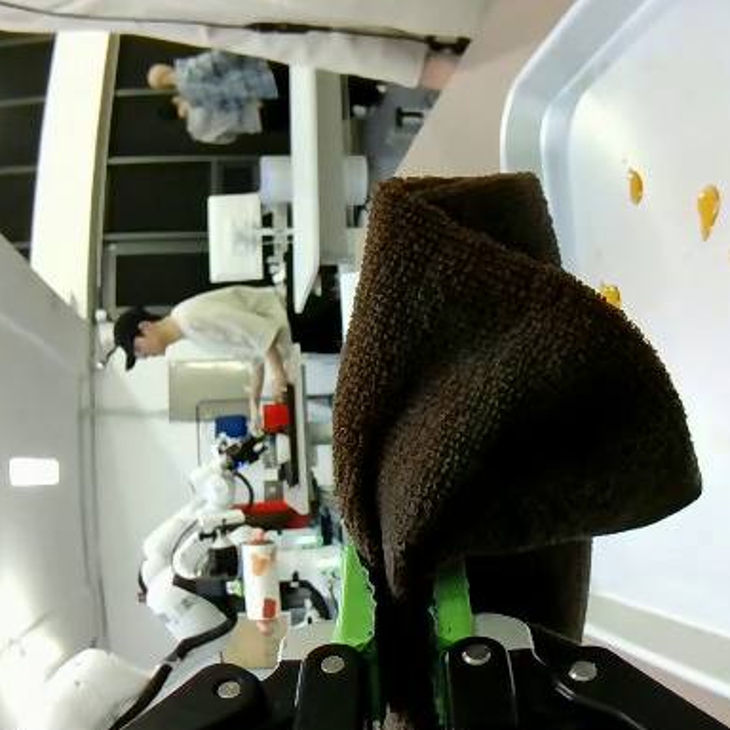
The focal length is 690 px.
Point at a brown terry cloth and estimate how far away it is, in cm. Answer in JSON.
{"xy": [512, 421], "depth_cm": 11.5}
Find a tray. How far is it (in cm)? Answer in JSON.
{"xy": [689, 76], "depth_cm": 29.7}
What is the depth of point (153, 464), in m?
5.484
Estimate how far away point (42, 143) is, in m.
5.257
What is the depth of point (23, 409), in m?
4.016
